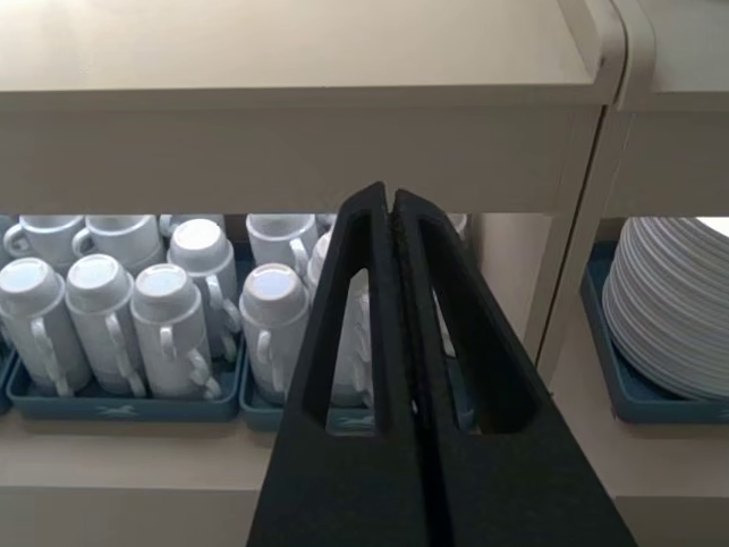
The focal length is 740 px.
(1) Give the depth of pixel column 0, row 452 relative to the camera. [m] Format: JSON
Solution: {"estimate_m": 0.822}
(2) Tell me the distance from the viewpoint to pixel column 99, row 271. [m] Format: JSON
Solution: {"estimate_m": 0.768}
(3) Which of pixel column 721, row 44 or pixel column 57, row 463 is the shorter distance from the camera? Format: JSON
Solution: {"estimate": "pixel column 721, row 44"}
(4) What's the depth to pixel column 594, row 28? [m] Format: JSON
Solution: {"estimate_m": 0.419}
